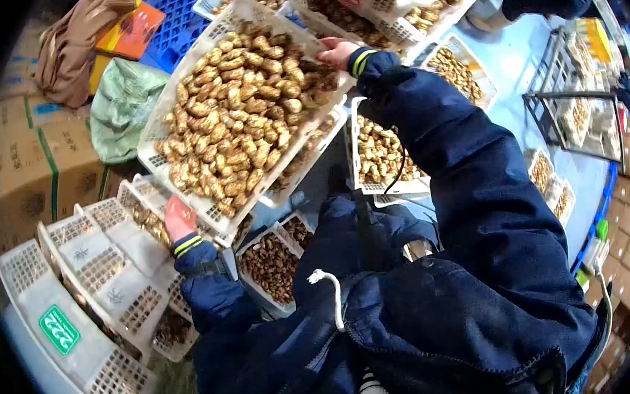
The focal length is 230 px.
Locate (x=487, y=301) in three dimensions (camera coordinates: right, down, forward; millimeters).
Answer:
(132, 83, 125)

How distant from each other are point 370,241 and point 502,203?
0.315 m

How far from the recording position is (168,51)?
0.982m

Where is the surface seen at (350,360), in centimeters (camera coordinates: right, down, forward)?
(2.8, 13.9, 15.5)

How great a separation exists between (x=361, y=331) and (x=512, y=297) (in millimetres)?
134

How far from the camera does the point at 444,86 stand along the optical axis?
23.9 cm

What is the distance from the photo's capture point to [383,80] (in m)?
0.301

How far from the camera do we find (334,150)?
125.2 cm

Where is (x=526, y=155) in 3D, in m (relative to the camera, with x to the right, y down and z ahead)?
(1.567, -0.308, 1.118)

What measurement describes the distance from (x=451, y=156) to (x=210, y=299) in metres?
0.436

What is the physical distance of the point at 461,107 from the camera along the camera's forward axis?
0.226 m

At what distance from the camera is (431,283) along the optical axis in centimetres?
18.4

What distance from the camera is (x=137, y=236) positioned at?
47.5cm

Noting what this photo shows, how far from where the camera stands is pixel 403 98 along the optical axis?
0.910ft

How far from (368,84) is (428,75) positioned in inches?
3.99

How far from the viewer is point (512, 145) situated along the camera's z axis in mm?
193
